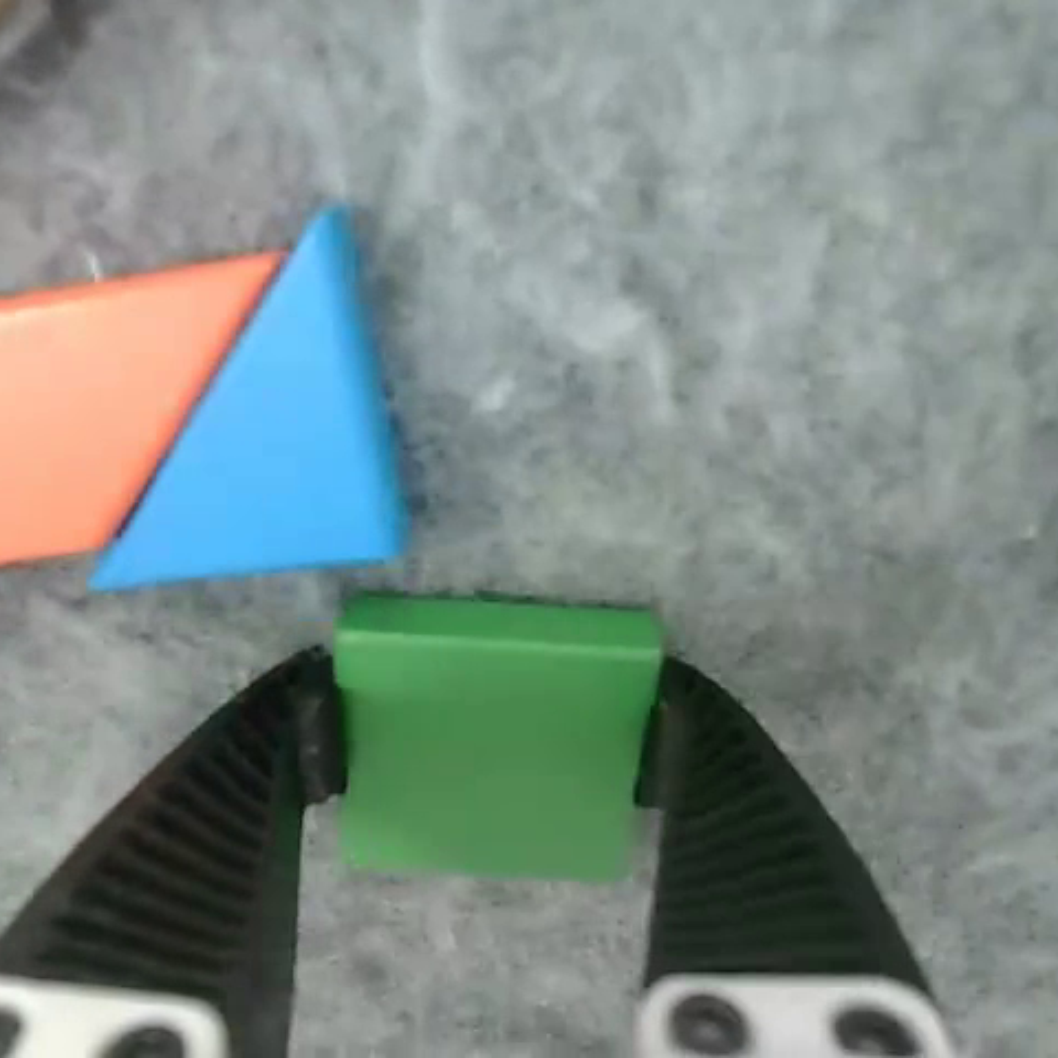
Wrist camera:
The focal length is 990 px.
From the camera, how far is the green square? 111 millimeters.
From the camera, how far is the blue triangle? 97 millimeters.
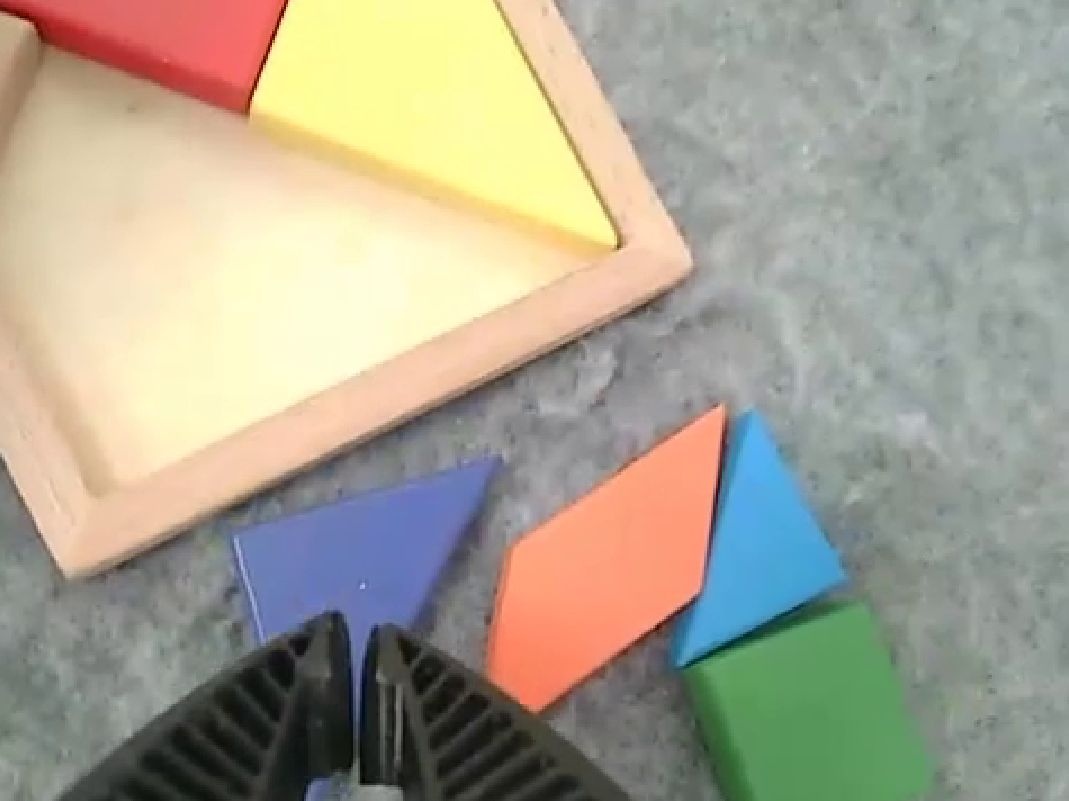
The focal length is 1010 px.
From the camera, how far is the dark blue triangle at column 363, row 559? 170 millimeters.
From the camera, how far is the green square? 176 millimeters.
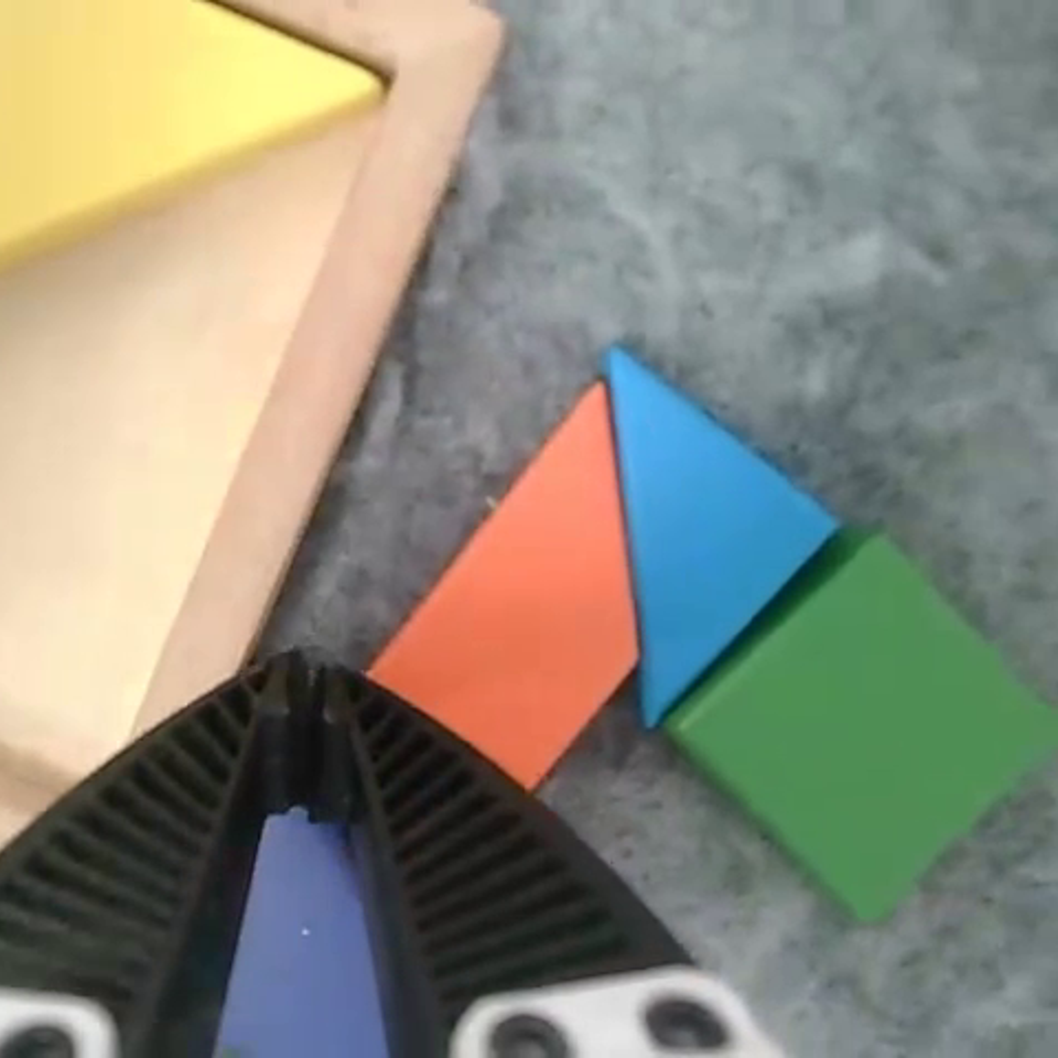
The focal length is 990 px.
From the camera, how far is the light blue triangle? 120 millimeters.
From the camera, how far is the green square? 121 millimeters.
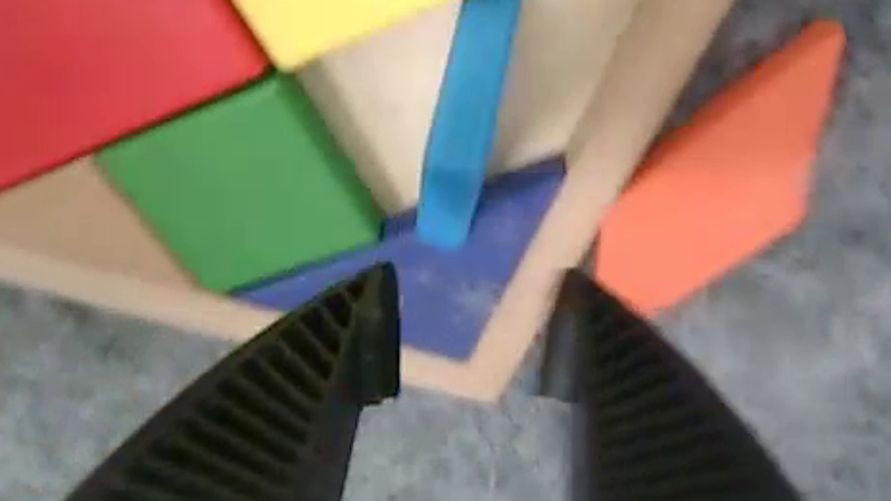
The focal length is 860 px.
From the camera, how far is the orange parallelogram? 147 millimeters.
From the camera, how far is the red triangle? 130 millimeters.
